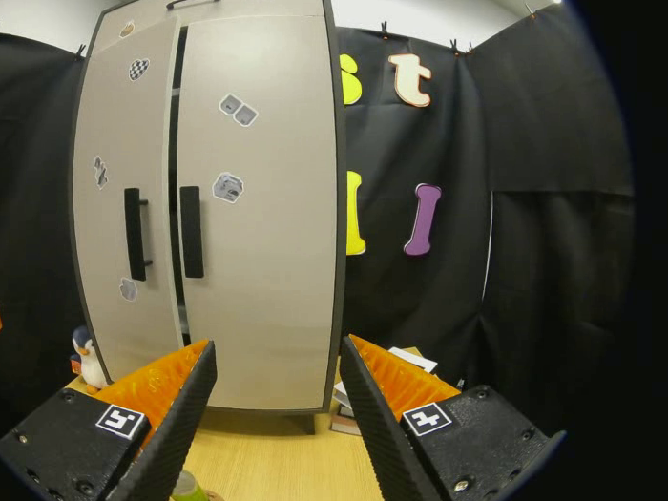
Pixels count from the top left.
Range to pixel (195,372)? Use cm.
Answer:
~10.6 centimeters
Can you tell me which is farther away, pixel (234,363) or pixel (500,271)?
Answer:
Pixel (500,271)
How distant is pixel (234,363) from pixel (195,372)? Use cm.
Answer:
~38.6 centimeters
